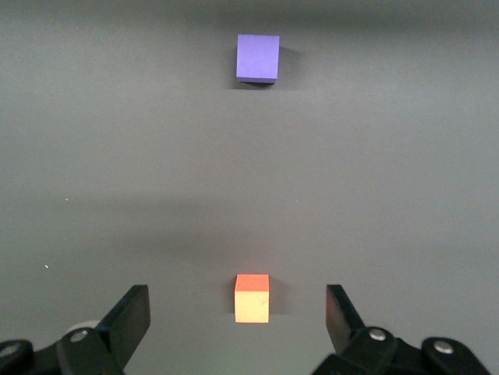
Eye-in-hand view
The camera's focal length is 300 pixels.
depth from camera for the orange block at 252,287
Approximately 55.0cm.
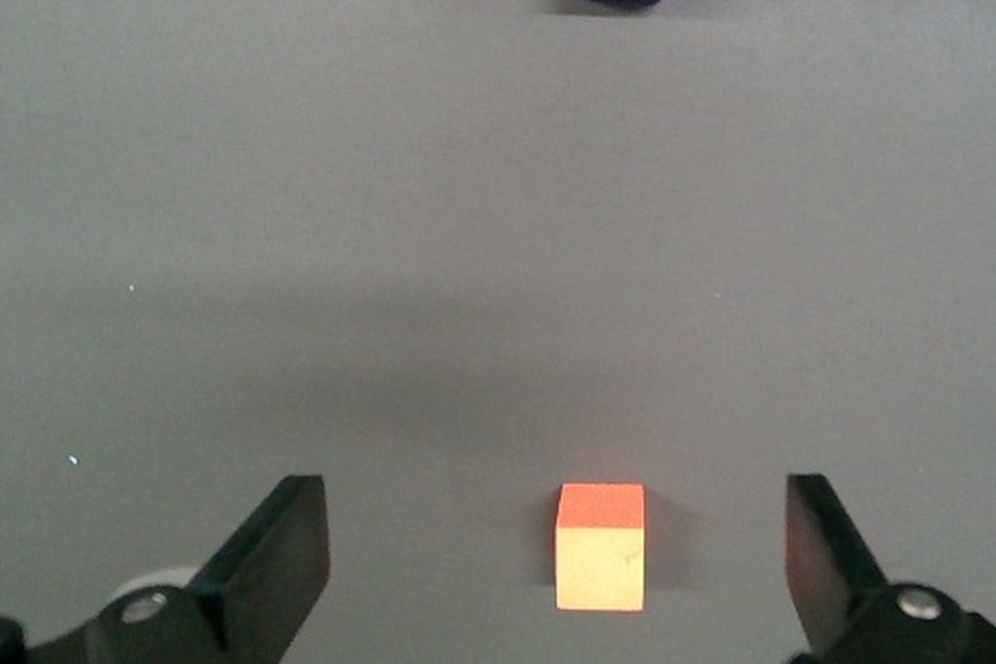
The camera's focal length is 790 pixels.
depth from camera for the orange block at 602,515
Approximately 55.4cm.
